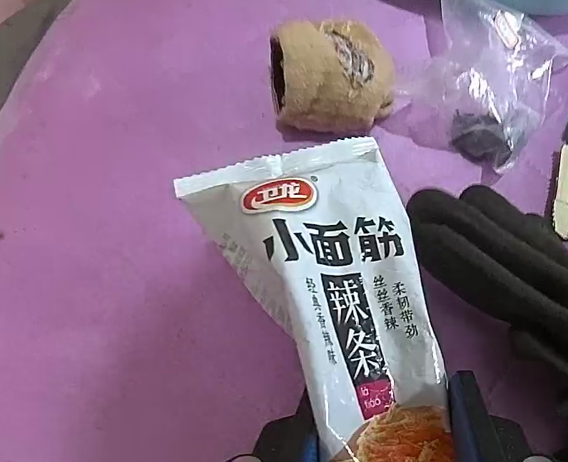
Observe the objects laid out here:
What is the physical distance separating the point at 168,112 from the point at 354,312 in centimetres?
18.8

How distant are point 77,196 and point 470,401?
0.222 m

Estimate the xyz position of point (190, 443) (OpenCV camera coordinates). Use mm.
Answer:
(-43, 85, 164)

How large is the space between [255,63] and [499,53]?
0.142 metres

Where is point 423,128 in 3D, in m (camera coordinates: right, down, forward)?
(0.071, -0.055, 0.218)

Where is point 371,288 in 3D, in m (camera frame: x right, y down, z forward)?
(0.023, 0.015, 0.112)

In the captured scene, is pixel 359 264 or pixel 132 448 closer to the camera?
pixel 359 264

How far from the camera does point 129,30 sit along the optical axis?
298mm

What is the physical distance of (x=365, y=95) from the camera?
192 mm

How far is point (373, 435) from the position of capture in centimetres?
9.2

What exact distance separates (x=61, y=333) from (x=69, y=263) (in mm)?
37

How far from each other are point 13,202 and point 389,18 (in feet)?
0.881

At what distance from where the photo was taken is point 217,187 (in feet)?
0.407

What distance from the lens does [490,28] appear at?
0.199 meters

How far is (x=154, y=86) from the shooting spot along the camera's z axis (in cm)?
26.2

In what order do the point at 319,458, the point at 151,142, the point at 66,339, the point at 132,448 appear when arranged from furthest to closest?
1. the point at 151,142
2. the point at 66,339
3. the point at 132,448
4. the point at 319,458

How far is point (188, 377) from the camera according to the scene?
0.177 metres

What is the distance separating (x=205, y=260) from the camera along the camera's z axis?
20.0 cm

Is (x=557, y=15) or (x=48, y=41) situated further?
(x=48, y=41)

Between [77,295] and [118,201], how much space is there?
0.176 ft

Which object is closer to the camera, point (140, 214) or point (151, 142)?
point (140, 214)

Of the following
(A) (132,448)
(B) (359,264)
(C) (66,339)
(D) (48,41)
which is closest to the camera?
(B) (359,264)

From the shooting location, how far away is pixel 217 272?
197mm
